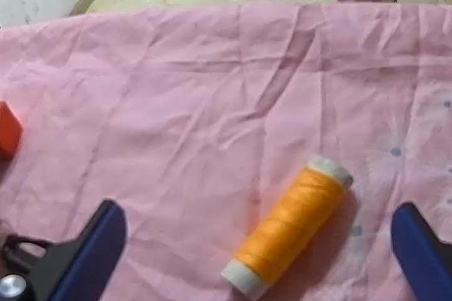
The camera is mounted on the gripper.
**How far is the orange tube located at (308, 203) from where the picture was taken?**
132 mm

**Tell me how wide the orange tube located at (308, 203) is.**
18 mm

